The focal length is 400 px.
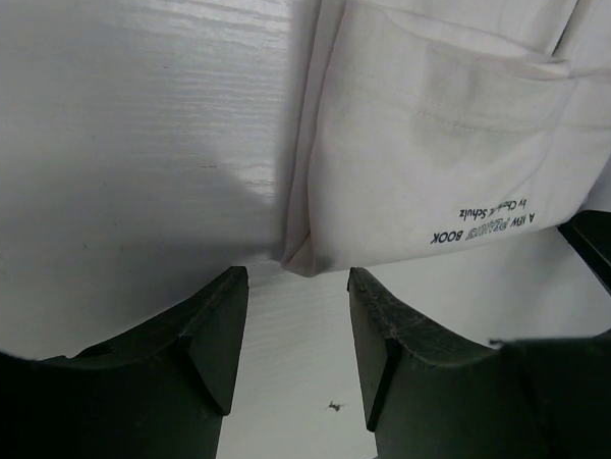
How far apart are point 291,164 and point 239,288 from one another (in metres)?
0.05

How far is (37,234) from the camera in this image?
0.11 m

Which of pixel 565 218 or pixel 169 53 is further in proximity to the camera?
pixel 565 218

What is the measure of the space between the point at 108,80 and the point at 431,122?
0.12 metres

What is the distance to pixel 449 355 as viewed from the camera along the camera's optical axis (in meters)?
0.07

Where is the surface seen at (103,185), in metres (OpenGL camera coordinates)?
(-0.058, 0.013, -0.116)

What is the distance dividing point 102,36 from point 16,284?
7.3 centimetres

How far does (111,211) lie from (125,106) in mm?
31

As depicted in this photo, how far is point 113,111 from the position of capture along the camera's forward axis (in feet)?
0.36

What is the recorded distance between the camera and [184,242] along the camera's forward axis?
137mm

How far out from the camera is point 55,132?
10.5cm

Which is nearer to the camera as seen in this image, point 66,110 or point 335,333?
point 66,110

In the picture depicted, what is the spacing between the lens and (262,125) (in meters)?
0.14

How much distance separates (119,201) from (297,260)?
0.07 m

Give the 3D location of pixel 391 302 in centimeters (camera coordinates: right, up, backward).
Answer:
(2.3, -1.9, -10.6)

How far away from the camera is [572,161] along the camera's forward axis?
9.15 inches

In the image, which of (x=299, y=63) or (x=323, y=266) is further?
(x=323, y=266)

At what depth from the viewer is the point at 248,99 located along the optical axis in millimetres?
129

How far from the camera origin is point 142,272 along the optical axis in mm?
133

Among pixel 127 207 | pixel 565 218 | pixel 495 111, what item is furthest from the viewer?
pixel 565 218

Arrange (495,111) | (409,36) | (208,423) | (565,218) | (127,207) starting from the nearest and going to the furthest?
1. (208,423)
2. (127,207)
3. (409,36)
4. (495,111)
5. (565,218)

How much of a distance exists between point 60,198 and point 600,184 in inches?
13.97

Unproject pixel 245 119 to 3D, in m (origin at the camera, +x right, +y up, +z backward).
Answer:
(-0.019, 0.036, -0.131)
